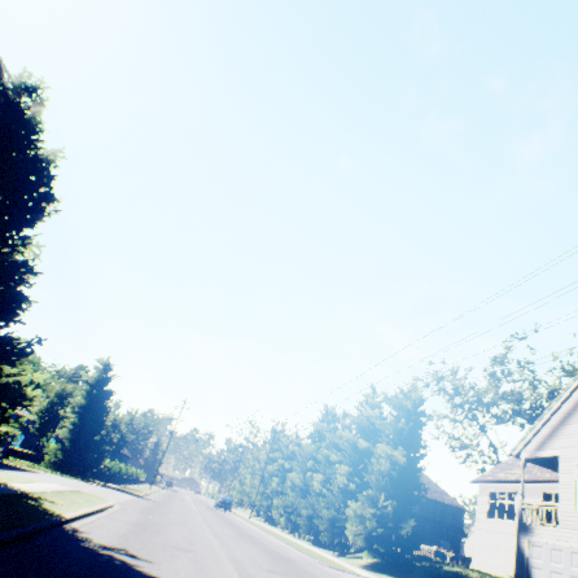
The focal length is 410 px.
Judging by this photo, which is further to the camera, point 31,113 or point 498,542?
point 498,542

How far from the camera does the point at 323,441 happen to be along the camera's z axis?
37477 millimetres

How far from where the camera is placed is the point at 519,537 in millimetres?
17941

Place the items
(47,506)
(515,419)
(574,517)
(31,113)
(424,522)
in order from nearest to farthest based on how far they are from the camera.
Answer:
(47,506)
(574,517)
(31,113)
(515,419)
(424,522)

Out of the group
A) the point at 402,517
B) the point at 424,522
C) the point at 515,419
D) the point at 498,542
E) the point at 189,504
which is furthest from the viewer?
the point at 424,522

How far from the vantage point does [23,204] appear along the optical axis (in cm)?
1690

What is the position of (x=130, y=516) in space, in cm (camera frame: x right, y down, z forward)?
(-609, 891, 1571)

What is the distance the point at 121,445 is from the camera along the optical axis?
41094mm

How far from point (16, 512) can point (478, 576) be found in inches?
863

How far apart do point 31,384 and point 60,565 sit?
11.6 m

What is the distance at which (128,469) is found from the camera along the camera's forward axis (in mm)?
49606

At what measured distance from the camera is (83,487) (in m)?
23.1

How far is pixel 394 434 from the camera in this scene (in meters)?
23.2

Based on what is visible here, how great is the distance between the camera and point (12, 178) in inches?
653

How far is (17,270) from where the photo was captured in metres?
16.0

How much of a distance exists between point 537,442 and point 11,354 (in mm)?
23130

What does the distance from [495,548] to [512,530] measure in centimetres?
194

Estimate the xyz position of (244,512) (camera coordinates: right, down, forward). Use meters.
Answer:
(-6.46, 33.49, 58.84)

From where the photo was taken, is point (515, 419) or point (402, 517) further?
point (515, 419)

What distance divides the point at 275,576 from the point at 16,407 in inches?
410

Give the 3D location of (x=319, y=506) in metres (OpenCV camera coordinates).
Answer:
(2.10, 14.62, 26.11)

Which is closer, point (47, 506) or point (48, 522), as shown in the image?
point (48, 522)

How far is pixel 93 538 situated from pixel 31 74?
18517mm
